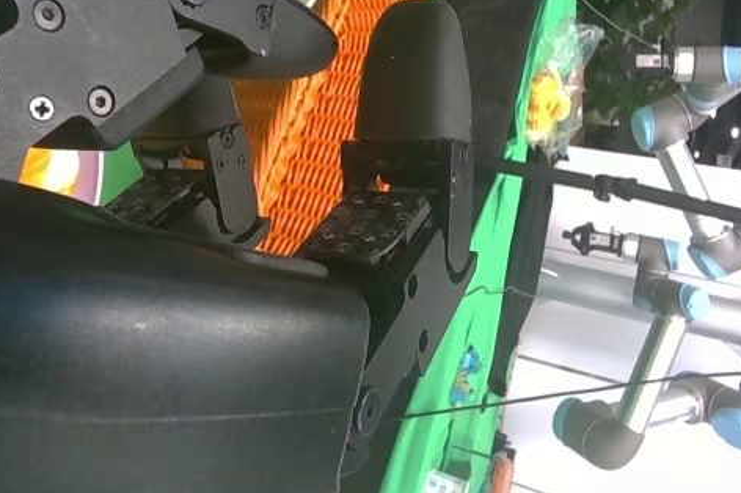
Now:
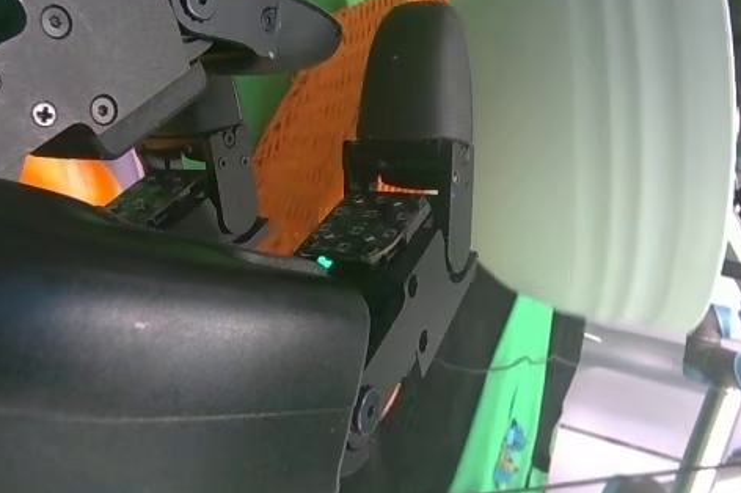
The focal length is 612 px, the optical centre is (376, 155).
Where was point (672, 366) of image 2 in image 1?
[623, 298]
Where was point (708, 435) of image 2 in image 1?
[653, 359]
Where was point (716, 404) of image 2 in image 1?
[661, 331]
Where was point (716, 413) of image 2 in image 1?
[661, 339]
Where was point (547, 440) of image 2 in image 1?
[503, 366]
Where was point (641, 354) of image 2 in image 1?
[595, 287]
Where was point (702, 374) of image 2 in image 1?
[650, 304]
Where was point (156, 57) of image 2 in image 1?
moved
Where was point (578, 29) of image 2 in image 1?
moved
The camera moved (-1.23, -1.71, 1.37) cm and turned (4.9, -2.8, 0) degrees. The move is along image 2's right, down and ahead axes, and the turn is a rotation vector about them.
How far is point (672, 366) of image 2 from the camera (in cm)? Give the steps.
In image 1: (623, 298)
Lens distortion: small
Corrected for the turn = (623, 298) rotated by (-4.9, 2.8, 0) degrees = (665, 358)
Shift in y = 358 − 366 = -8 px, too small to triangulate
Depth by eye ≈ 150.8 cm
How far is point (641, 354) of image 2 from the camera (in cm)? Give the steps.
In image 1: (595, 287)
Lens distortion: small
Corrected for the turn = (595, 287) rotated by (-4.9, 2.8, 0) degrees = (635, 346)
Shift in y = 346 − 354 = -8 px, too small to triangulate
Depth by eye ≈ 154.0 cm
